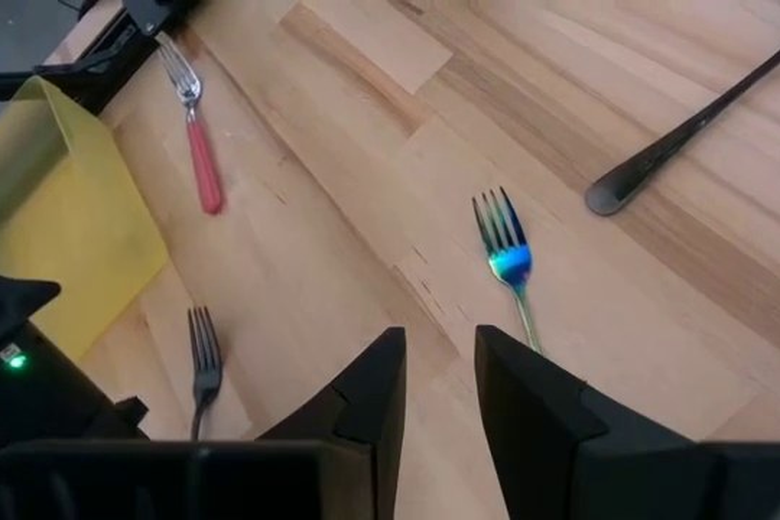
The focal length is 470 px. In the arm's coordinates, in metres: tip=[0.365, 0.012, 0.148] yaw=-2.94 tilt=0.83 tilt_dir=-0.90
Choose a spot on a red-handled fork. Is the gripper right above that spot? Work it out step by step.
Red-handled fork: pixel (201, 142)
Where the gripper would land: (555, 395)
Offset right in the picture ≈ -0.274 m
Offset up in the picture ≈ 0.223 m
Picture right, in the arm's axes = (cos(yaw), sin(yaw)) = (cos(-2.94), sin(-2.94)) = (-0.980, -0.200)
Picture up, in the arm's axes = (-sin(yaw), cos(yaw)) = (0.200, -0.980)
Move = offset right × picture right + offset up × picture up = -0.274 × (-0.980, -0.200) + 0.223 × (0.200, -0.980) = (0.313, -0.164) m
New position = tip + move = (0.365, 0.012) + (0.313, -0.164) = (0.678, -0.152) m
Length of the move = √(0.313² + (-0.164)²) = 0.353 m
Lined up (within 0.02 m)? 0.353 ≥ 0.02, so no
